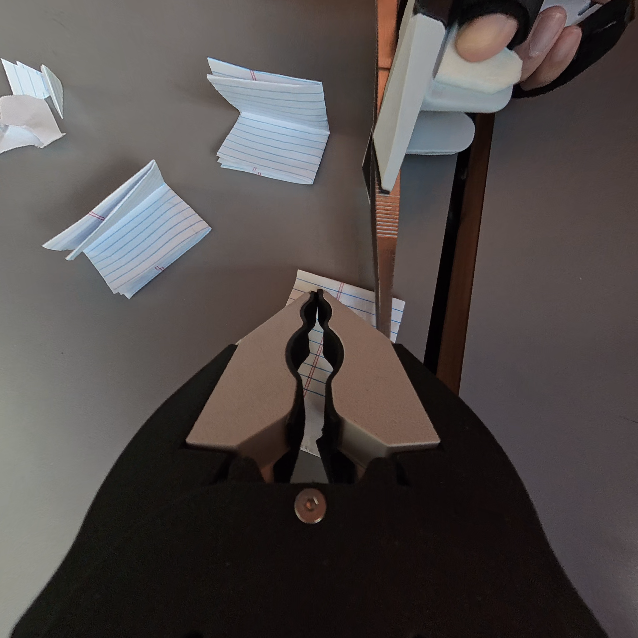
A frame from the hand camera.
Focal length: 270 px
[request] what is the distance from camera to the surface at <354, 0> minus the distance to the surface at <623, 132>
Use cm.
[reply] It's 3.3 cm farther away.
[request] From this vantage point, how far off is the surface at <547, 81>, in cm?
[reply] It's 15.4 cm away.
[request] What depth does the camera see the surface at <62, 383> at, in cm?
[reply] 14.4 cm from the camera.
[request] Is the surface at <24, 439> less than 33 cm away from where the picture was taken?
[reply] yes
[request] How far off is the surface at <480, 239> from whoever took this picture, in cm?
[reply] I'd estimate 16.5 cm.
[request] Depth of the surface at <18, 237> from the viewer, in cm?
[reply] 16.5 cm, roughly.
